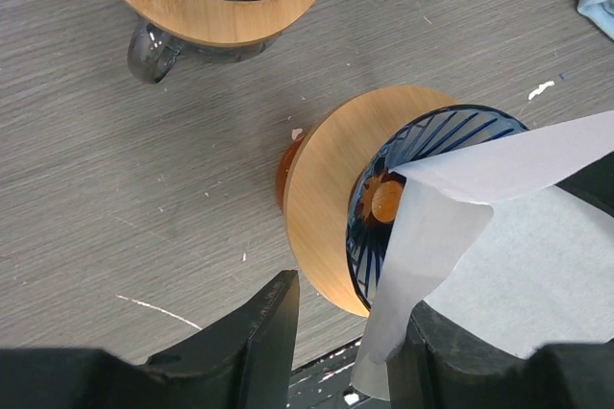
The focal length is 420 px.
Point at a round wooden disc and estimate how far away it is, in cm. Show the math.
Pixel: (342, 143)
Opposite edges: (311, 282), (393, 86)
Size in pixels = √((393 - 311)² + (282 - 86)²) = 212 px
Actual size ≈ 10.1 cm
Depth = focal length · actual size / size in pixels = 420 · 10.1 / 212 = 20.0 cm
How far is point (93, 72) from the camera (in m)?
0.274
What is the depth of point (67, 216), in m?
0.288
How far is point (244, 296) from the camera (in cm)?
34.1
